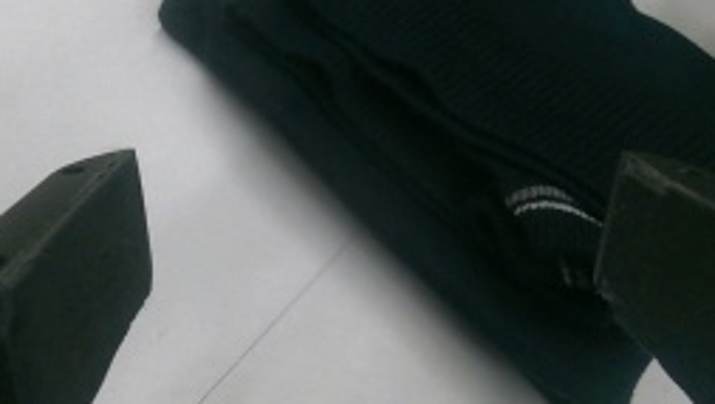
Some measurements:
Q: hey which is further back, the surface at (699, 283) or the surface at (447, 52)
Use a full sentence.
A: Of the surface at (699, 283) and the surface at (447, 52), the one farther from the camera is the surface at (447, 52).
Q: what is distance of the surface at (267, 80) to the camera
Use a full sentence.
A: The picture puts the surface at (267, 80) at a depth of 224 mm.
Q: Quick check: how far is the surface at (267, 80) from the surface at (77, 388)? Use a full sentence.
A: As the crow flies, the surface at (267, 80) to the surface at (77, 388) is 158 mm.
